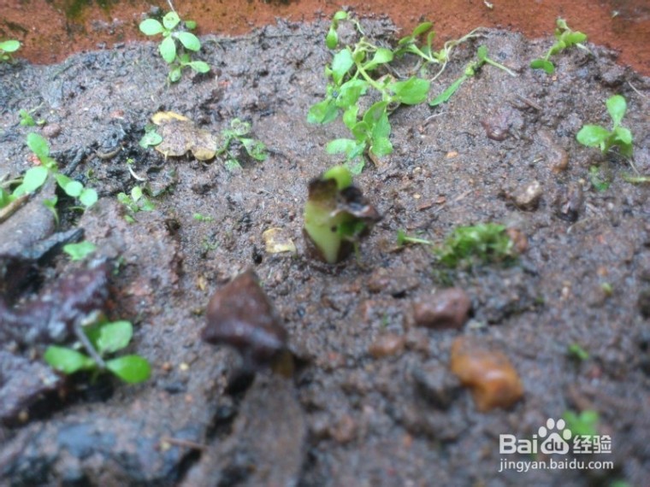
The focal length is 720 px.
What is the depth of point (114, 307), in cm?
17.3
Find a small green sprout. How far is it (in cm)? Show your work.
Pixel: (357, 85)
Opposite edges: (355, 20), (362, 168)
Apparent size = √((362 - 355)² + (168 - 20)²) = 148 px
Actual size ≈ 4.4 cm
Depth = focal length × actual size / apparent size = 720 × 4.4 / 148 = 21.4 cm
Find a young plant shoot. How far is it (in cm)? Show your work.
Pixel: (336, 215)
Opposite edges: (333, 263), (339, 166)
Apparent size = √((339 - 333)² + (263 - 166)²) = 97 px
Actual size ≈ 2.3 cm
Depth = focal length × actual size / apparent size = 720 × 2.3 / 97 = 17.1 cm
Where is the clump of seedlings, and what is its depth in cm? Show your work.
Pixel: (102, 349)
Opposite edges: (45, 353), (146, 360)
Apparent size = √((146 - 45)² + (360 - 353)²) = 101 px
Actual size ≈ 2.2 cm
Depth = focal length × actual size / apparent size = 720 × 2.2 / 101 = 15.7 cm
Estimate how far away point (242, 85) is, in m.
0.24
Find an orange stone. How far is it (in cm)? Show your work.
Pixel: (485, 373)
Opposite edges: (454, 340), (513, 403)
Apparent size = √((513 - 454)² + (403 - 340)²) = 86 px
Actual size ≈ 1.7 cm
Depth = focal length × actual size / apparent size = 720 × 1.7 / 86 = 14.2 cm
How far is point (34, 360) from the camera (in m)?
0.16
